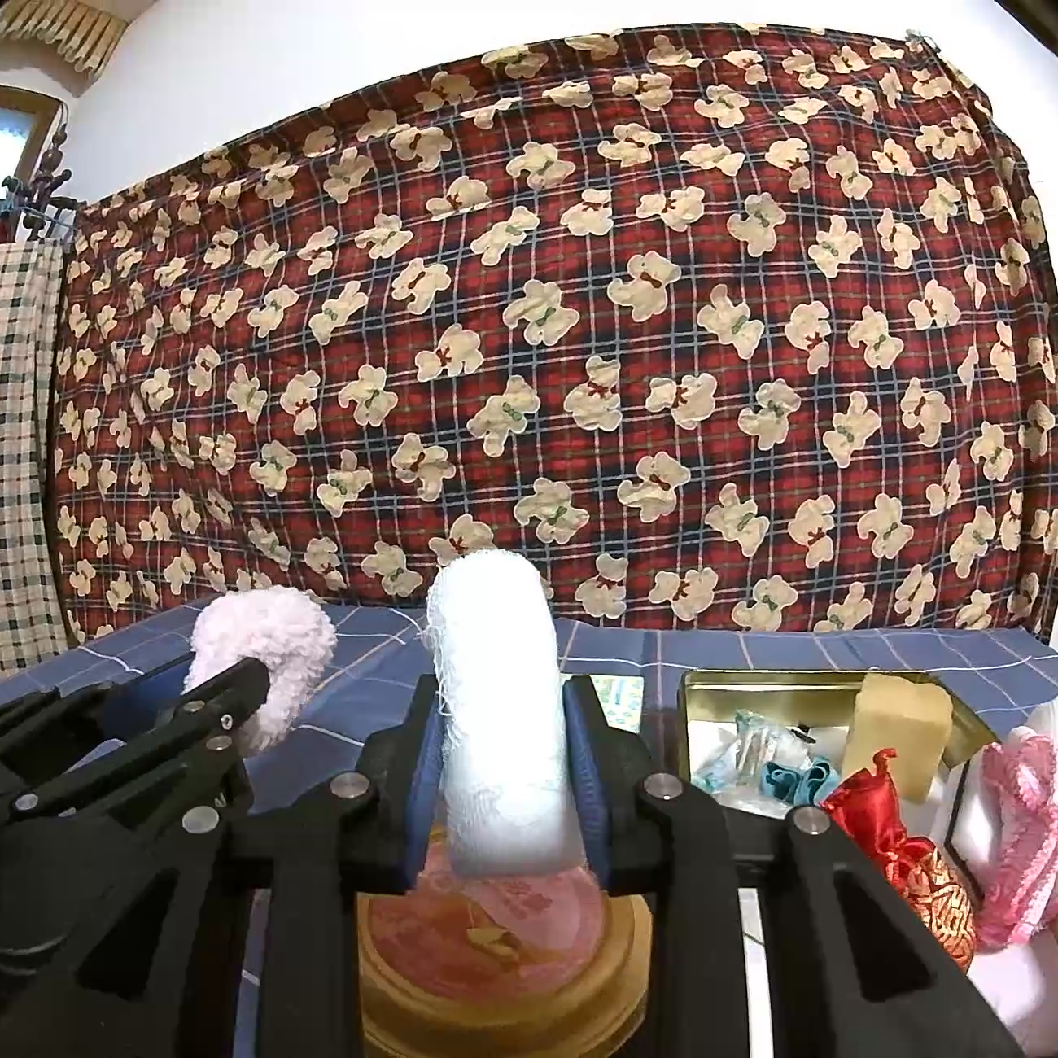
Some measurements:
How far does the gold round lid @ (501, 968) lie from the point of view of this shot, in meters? 0.107 meters.
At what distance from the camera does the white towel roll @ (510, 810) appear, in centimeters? 9.4 centimeters.
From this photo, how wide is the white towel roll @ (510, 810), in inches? 1.0 inches.
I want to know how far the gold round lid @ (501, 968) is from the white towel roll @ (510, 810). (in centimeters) 6.6 centimeters.
